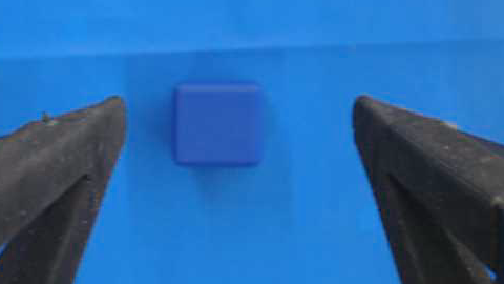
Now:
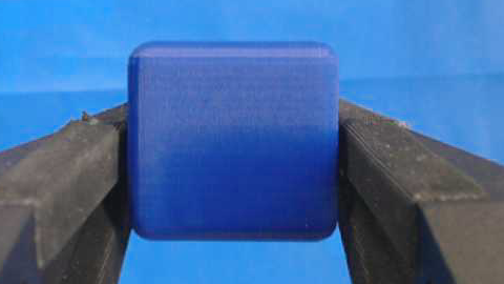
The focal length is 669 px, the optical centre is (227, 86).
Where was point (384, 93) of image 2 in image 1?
[424, 60]
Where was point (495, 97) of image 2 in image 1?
out of view
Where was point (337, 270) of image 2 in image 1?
[369, 251]
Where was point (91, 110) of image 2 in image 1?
[104, 78]
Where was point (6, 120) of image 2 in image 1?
[11, 87]
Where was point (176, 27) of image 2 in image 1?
out of view
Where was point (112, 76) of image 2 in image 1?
[126, 40]
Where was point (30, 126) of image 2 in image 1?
[38, 94]
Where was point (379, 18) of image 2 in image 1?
out of view
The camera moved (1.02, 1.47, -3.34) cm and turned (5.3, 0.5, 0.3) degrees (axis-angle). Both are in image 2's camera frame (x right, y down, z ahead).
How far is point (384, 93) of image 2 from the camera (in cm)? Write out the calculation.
Match in image 1: (424, 60)
Lens distortion: small
Without the rotation = (424, 60) rotated by (-5.3, -0.5, -0.3) degrees = (418, 121)
Parallax in x = 418 - 384 = 34 px
Pixels from centre = 418 - 227 = 191 px
Depth = (focal length * move right - pixels from centre * move ahead) / parallax = (669 * 1.02 - 191 * (-3.34)) / 34 = (682.38 - (-637.94)) / 34 = 1320.32 / 34 = 38.8 cm
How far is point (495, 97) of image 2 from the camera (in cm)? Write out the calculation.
Match in image 1: out of view, so can't triangulate
Depth ~ 38.1 cm
